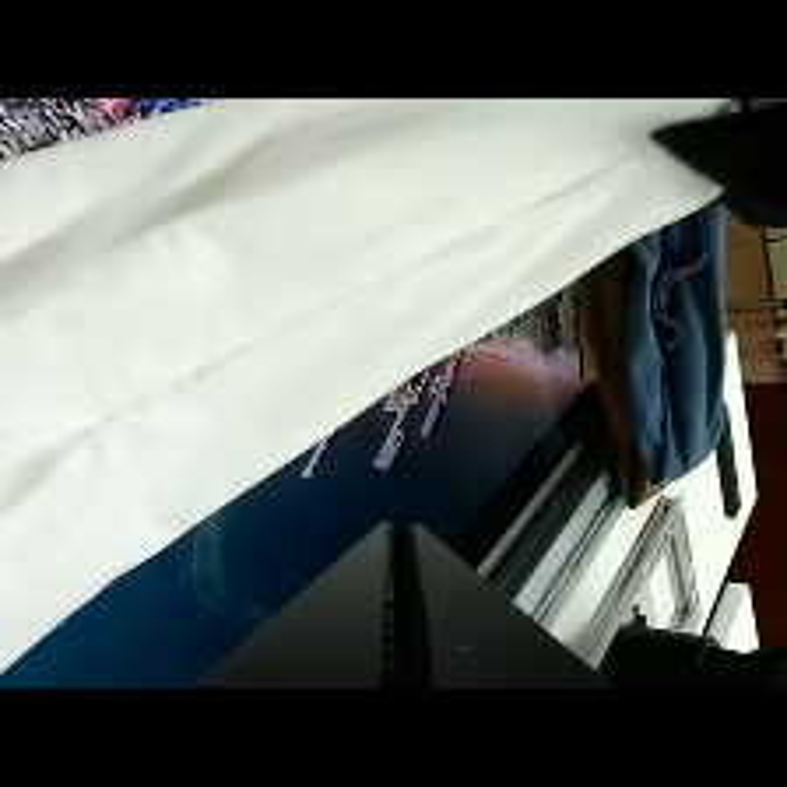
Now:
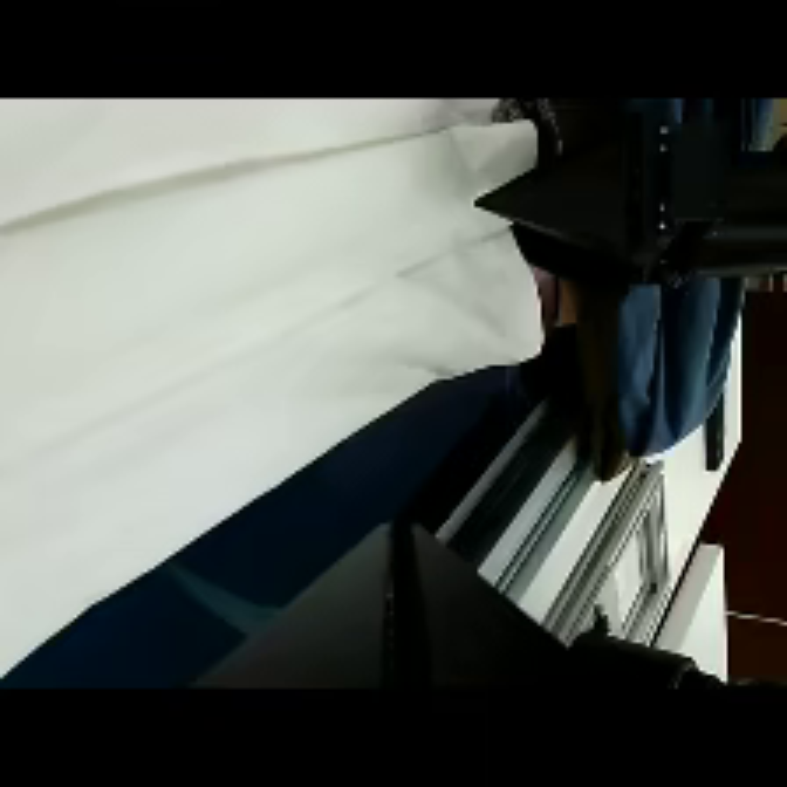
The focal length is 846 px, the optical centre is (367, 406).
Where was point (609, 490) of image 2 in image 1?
[637, 518]
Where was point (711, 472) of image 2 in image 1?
[730, 520]
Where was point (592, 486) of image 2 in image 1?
[622, 513]
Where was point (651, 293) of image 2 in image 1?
[653, 353]
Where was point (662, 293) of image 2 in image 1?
[662, 354]
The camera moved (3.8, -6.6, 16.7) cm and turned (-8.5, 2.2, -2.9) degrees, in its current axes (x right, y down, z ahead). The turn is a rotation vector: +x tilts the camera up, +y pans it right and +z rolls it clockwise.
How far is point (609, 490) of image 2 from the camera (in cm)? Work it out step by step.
Same point in image 1: (637, 518)
Lens distortion: small
Without the rotation = (637, 518) rotated by (8.5, -2.2, 2.9) degrees = (596, 404)
Shift in y = 404 − 490 = -86 px
Pixels from centre = 404 − 406 = -2 px
Depth = (focal length × move down − pixels from centre × move ahead) ÷ shift = (846 × (-6.6) − (-2) × 16.7) ÷ (-86) = (-5583.6 − (-33.4)) ÷ (-86) = -5550.2 ÷ (-86) = 64.5 cm
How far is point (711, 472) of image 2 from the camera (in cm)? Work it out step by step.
Same point in image 1: (730, 520)
Lens distortion: small
Without the rotation = (730, 520) rotated by (8.5, -2.2, 2.9) degrees = (686, 410)
Shift in y = 410 − 472 = -62 px
Pixels from centre = 410 − 406 = 4 px
Depth = (focal length × move down − pixels from centre × move ahead) ÷ shift = (846 × (-6.6) − 4 × 16.7) ÷ (-62) = (-5583.6 − 66.8) ÷ (-62) = -5650.4 ÷ (-62) = 91.1 cm
